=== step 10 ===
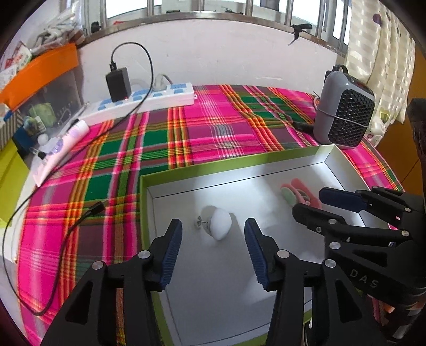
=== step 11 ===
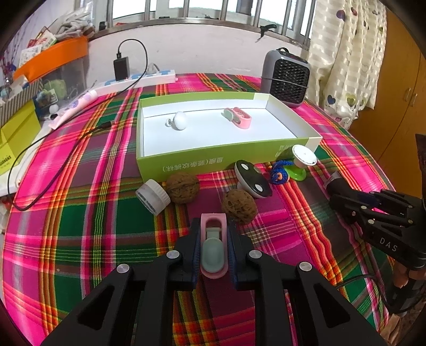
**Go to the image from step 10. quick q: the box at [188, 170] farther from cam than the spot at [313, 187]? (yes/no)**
No

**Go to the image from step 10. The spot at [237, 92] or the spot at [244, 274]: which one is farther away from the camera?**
spot at [237, 92]

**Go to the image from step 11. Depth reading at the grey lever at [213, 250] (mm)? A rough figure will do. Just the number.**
96

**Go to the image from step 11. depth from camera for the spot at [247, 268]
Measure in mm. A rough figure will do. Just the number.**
71

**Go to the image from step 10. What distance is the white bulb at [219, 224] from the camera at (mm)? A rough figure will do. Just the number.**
122

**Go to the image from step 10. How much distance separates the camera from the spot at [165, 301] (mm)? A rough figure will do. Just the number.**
96

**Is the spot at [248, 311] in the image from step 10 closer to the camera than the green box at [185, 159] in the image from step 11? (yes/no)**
Yes

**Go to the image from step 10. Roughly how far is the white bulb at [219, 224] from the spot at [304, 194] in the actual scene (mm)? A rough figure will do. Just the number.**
91

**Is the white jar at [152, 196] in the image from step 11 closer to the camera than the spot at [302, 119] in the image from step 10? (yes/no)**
Yes

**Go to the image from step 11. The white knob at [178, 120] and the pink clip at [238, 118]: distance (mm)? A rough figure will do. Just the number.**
88

